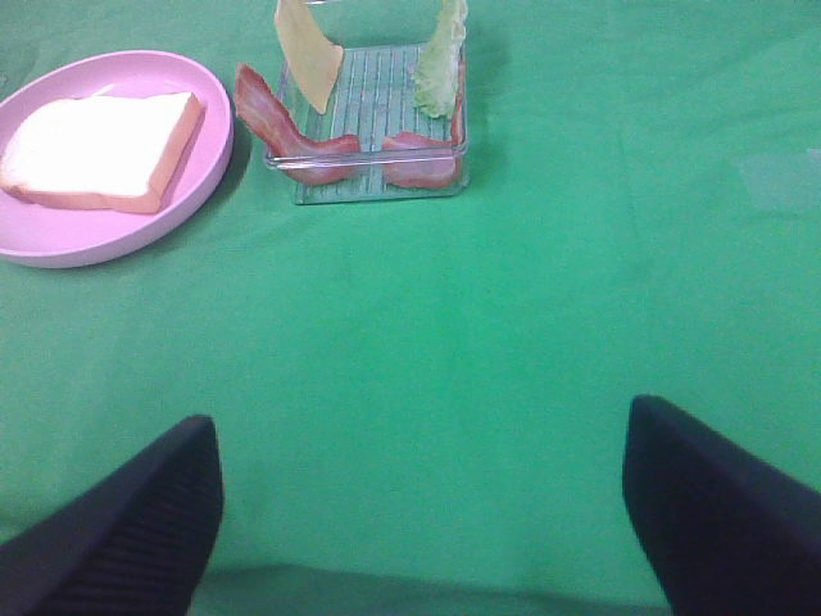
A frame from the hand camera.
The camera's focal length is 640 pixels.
**Question:** If you had to move the plate at 41,236 by hand to line it up with the gripper, which sideways direction in the image would you move it?
**Answer:** Right

**Question:** Holding the camera still, in which sideways direction must the bread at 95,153 be moved to be centred in the image?
**Answer:** Right

**Question:** To get the cheese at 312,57 over to the bread, would it have to go right or left in the image?
**Answer:** Left

**Question:** Is a 100 cm forward movement of the gripper going to undershoot the cheese with the fingertips?
**Answer:** No

